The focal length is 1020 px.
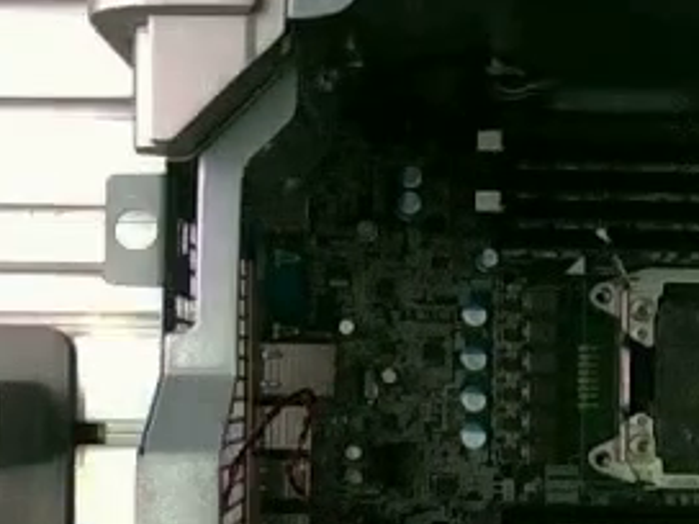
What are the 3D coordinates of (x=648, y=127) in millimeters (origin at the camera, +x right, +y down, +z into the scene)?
(104, -46, 351)

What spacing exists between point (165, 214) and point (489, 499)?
172mm

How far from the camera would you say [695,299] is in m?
0.343

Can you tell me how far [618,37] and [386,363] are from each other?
13.4 cm

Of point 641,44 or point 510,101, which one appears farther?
point 510,101

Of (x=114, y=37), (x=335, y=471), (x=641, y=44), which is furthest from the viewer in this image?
(x=335, y=471)

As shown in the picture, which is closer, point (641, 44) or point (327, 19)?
point (327, 19)

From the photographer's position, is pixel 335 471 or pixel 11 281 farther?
pixel 11 281

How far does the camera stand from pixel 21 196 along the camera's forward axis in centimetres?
38.7

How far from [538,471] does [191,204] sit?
17.4 cm

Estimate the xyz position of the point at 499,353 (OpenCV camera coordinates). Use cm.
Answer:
(5.2, 3.1, 34.6)

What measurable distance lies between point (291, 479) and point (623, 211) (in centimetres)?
14.4

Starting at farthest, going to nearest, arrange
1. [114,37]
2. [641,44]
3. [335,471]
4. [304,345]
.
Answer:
[335,471]
[304,345]
[641,44]
[114,37]

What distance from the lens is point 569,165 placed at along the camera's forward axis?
35.1 cm

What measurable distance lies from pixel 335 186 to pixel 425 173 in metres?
0.031

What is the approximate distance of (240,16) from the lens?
0.698ft

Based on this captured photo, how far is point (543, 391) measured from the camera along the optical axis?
338 mm

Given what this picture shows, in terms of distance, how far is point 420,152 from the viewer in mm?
357

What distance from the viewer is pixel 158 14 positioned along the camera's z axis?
8.43 inches

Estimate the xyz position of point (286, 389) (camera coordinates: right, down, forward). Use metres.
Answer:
(-0.020, 0.040, 0.322)

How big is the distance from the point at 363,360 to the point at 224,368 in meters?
0.137

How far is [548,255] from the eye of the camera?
1.146ft

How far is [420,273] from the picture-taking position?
352mm
